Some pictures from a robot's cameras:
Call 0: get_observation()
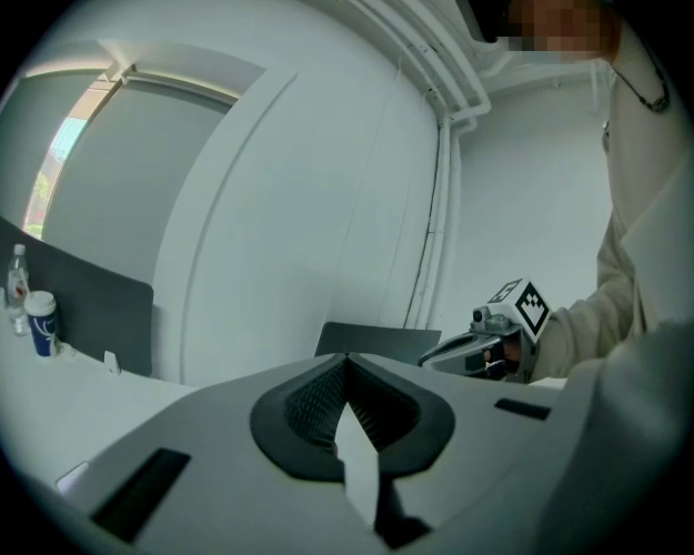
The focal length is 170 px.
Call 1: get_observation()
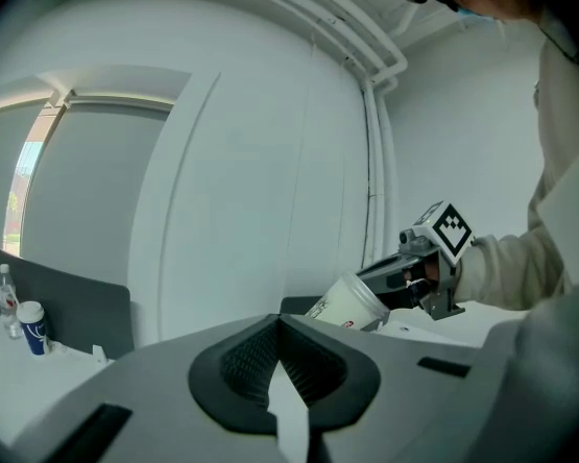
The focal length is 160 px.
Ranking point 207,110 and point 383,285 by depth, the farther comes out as point 207,110.
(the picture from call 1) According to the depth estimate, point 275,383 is fourteen inches from the camera.
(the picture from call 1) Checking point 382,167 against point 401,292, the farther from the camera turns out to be point 382,167.
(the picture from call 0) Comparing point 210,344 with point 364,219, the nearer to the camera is point 210,344.
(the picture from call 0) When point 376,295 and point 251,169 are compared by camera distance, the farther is point 376,295.
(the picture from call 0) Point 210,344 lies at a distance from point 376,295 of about twenty-six inches.
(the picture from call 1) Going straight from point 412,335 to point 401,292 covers thirty-five inches.
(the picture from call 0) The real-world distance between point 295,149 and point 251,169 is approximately seven inches.
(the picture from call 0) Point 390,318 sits thirty-three inches from the camera.
